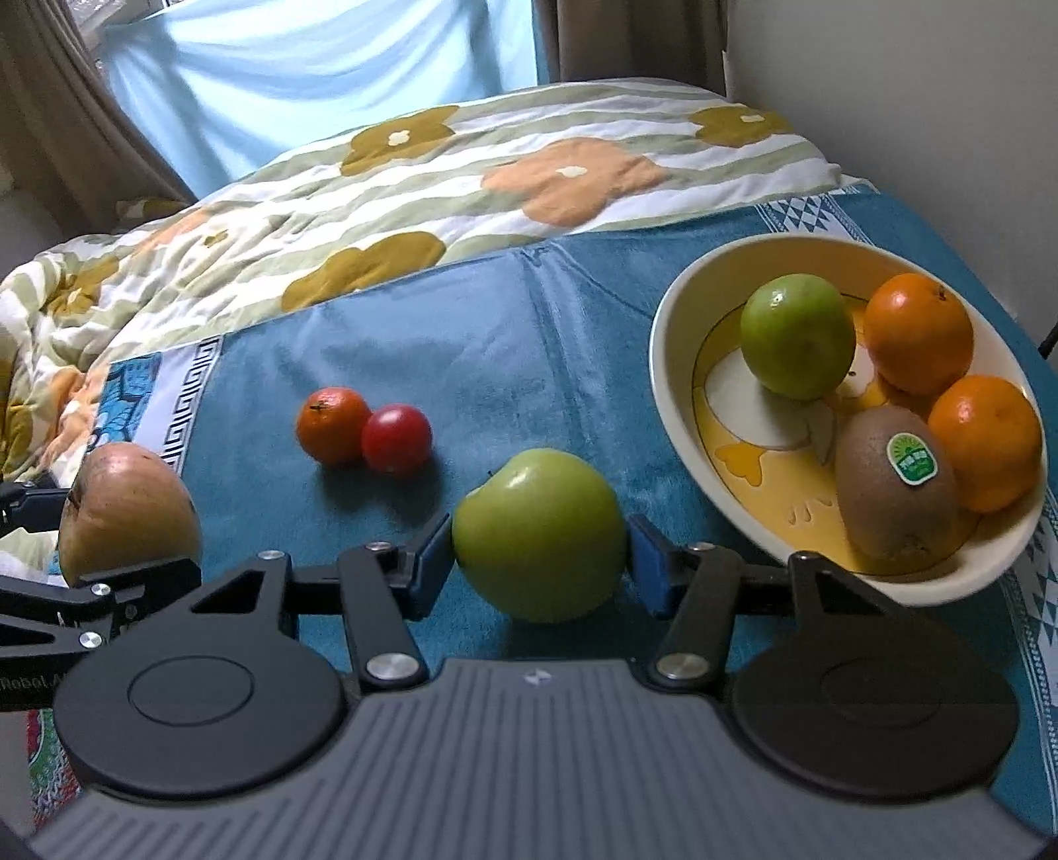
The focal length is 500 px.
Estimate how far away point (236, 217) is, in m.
0.848
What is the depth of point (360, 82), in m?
1.144
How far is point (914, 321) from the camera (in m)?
0.164
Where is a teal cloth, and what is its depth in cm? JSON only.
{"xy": [523, 347], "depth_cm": 24.9}
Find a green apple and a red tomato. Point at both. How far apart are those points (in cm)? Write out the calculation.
Green apple: at (537, 538), depth ~ 11.6 cm
Red tomato: at (398, 437), depth ~ 19.9 cm
Gap in the image plane ~ 6.0 cm
Depth gap = 19.9 - 11.6 = 8.3 cm
Straight-line distance = sqrt(gap in the image plane**2 + depth gap**2) = sqrt(6.0**2 + 8.3**2) = 10.2 cm
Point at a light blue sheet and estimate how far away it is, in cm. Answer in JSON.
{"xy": [229, 85], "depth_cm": 101.4}
